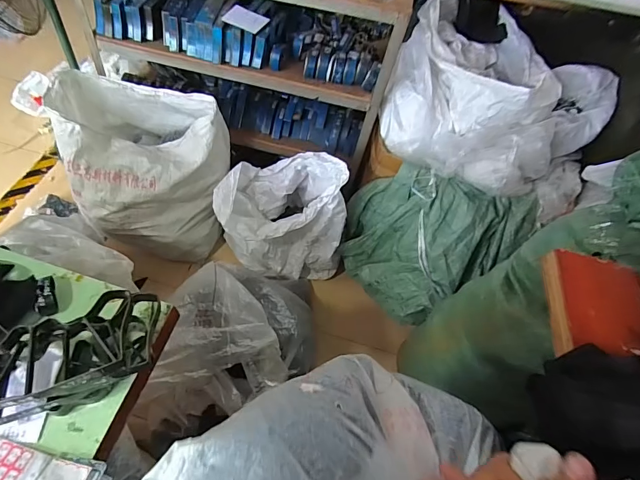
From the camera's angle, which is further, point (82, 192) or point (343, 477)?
point (82, 192)

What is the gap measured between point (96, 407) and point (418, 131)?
3.835 ft

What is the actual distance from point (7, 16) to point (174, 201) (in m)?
0.896

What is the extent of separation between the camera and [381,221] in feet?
4.683

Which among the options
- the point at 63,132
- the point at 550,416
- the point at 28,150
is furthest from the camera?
the point at 28,150

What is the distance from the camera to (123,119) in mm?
1477

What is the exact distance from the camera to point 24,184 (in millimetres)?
1785

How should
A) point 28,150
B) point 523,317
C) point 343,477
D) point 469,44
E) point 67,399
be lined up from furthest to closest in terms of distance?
point 28,150 → point 469,44 → point 523,317 → point 67,399 → point 343,477

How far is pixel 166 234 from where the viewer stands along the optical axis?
4.976ft

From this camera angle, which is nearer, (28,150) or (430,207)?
(430,207)

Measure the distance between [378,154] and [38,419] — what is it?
1195mm

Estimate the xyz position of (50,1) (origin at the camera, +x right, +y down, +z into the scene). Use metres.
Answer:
(-1.066, -0.943, 1.398)

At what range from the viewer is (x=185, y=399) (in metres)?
1.198

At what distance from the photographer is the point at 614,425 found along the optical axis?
0.431m

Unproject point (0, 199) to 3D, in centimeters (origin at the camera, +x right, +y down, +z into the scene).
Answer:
(-156.2, -19.6, 170.5)

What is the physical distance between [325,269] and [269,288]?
0.347 meters

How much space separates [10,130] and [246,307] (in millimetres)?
1819

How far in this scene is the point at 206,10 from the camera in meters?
1.247

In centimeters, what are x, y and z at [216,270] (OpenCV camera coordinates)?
(-34.3, 10.1, 122.5)

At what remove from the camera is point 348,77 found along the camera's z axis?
4.173 feet

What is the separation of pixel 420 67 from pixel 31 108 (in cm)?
201.2

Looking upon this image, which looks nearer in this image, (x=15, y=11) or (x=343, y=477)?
(x=343, y=477)

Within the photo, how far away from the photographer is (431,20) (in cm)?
125.8
